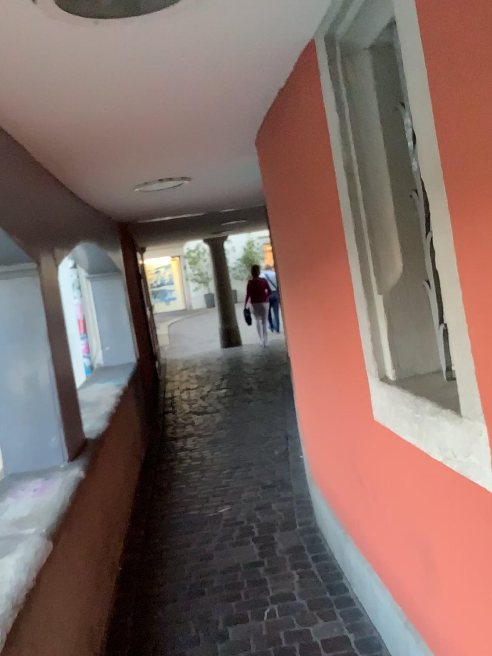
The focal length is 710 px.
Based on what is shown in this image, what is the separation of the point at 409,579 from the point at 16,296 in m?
1.95

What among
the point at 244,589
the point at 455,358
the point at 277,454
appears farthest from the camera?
the point at 277,454

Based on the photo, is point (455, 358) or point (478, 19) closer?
point (478, 19)

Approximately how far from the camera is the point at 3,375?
301 cm

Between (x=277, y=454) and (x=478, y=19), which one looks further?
(x=277, y=454)

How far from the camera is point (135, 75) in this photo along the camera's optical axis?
213 cm

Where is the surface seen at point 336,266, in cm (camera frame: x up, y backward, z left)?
(22, -259, -33)

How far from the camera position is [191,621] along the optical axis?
8.78 ft

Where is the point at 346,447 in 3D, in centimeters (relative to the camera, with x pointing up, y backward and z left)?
(-44, -258, -37)

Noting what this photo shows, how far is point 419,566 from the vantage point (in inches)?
75.7

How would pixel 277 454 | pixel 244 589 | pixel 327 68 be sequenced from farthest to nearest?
1. pixel 277 454
2. pixel 244 589
3. pixel 327 68

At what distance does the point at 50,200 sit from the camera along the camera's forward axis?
11.1 ft

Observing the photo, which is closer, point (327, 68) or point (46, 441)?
point (327, 68)

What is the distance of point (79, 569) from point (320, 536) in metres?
1.23

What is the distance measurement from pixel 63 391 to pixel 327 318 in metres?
1.20

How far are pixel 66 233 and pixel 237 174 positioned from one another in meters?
1.28

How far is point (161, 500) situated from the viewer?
4.23m

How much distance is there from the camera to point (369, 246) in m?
2.11

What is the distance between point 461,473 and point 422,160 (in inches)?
26.4

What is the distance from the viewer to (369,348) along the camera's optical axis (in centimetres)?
220

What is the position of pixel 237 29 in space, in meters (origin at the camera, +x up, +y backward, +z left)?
(0.78, -1.88, 0.02)

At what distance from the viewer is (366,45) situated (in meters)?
1.93

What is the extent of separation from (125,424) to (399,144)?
8.88 ft
